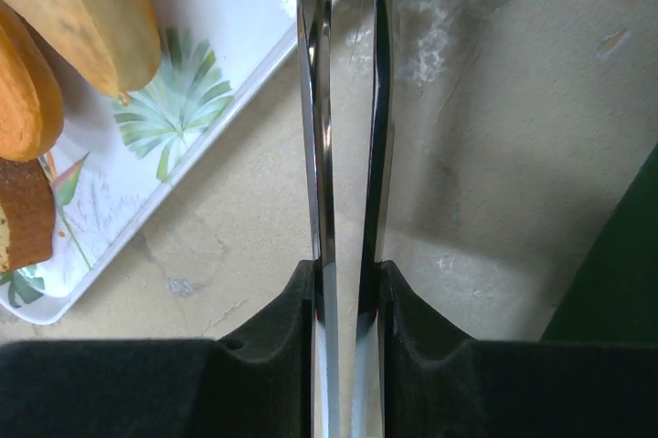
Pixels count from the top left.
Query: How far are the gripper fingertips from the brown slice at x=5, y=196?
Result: I estimate 193 millimeters.
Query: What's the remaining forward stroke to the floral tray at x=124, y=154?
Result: 67 millimeters along the approach axis.
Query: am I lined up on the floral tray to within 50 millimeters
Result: no
